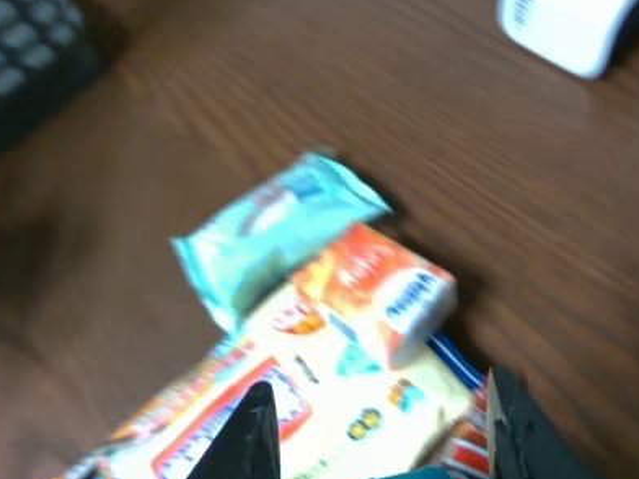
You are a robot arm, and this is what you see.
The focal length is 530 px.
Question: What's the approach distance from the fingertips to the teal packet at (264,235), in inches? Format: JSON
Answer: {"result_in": 8.4}

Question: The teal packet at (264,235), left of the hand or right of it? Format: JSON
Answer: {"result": "left"}

